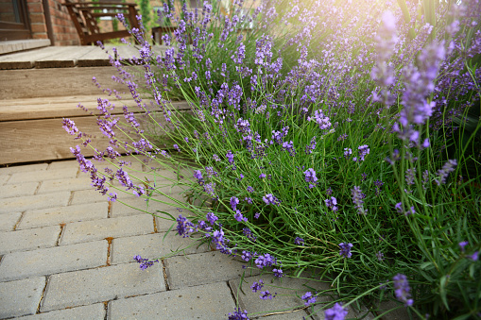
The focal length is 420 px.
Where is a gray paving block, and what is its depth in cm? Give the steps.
Pixel: (101, 285)
Endpoints: (44, 294), (163, 276)
Apparent size = √((163 − 44)² + (294 − 276)²) = 120 px
True size ≈ 19.1 cm
Distance from the camera = focal length × true size / apparent size = 420 × 19.1 / 120 = 66.9 cm
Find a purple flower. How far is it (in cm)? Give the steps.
Pixel: (403, 289)
Endpoints: (397, 274), (407, 306)
Apparent size = √((407 − 397)² + (306 − 274)²) = 34 px
True size ≈ 3.4 cm
Distance from the camera = focal length × true size / apparent size = 420 × 3.4 / 34 = 42.0 cm
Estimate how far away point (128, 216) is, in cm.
86.1
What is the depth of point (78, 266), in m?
0.708
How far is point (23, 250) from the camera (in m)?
0.753
